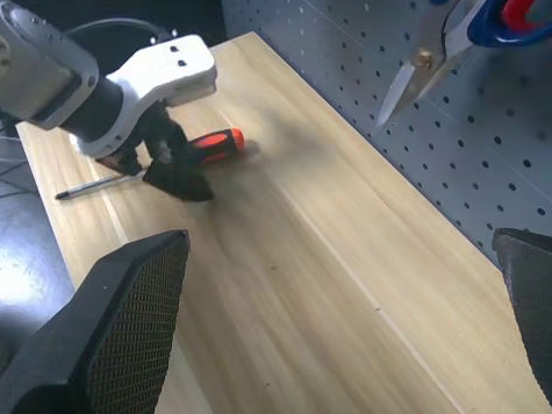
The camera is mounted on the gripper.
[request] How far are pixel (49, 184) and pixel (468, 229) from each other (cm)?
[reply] 39.1cm
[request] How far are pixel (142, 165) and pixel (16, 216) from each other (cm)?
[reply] 102.9cm
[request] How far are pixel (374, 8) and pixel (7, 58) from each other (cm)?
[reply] 26.7cm
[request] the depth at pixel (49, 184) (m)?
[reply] 0.448m
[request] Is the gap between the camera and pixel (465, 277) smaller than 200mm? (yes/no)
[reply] no
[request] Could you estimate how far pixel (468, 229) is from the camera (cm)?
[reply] 37.8cm
